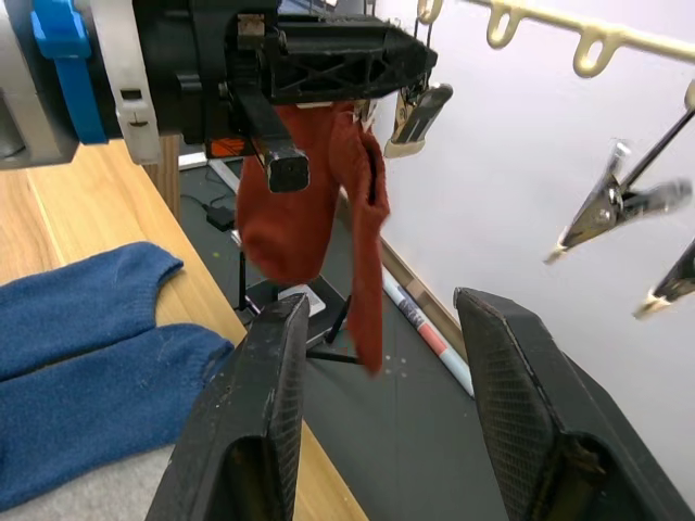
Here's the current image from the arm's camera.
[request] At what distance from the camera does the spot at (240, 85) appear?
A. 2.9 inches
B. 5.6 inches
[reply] B
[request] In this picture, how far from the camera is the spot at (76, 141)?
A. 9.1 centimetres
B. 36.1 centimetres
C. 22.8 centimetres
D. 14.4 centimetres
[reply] D
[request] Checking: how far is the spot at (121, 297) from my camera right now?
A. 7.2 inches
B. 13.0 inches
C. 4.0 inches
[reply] B
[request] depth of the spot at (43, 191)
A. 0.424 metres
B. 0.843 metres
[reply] A
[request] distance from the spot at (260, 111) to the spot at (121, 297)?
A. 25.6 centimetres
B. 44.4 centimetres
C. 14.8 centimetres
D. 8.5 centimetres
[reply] A
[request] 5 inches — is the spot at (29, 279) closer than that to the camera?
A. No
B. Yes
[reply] A
